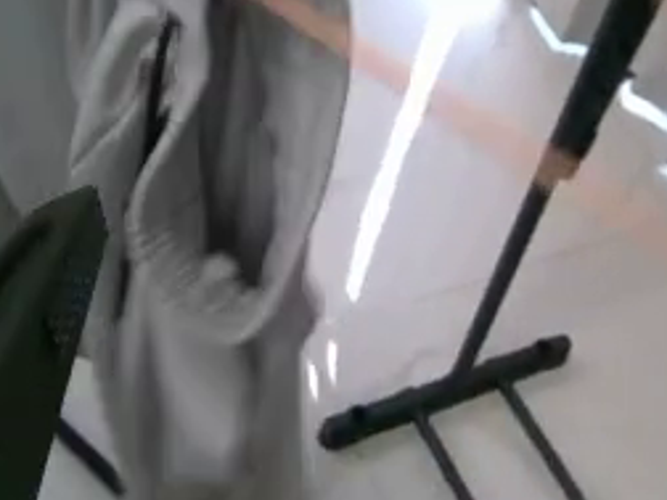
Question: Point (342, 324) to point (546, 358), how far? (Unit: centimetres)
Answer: Around 30.6 cm

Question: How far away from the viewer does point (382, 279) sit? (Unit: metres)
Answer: Around 1.344 m

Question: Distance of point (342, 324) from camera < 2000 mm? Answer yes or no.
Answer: Yes

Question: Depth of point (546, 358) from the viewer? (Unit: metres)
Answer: Around 1.253 m

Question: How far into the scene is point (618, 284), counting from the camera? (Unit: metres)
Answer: Around 1.390 m

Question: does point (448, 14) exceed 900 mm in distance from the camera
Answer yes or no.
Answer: Yes

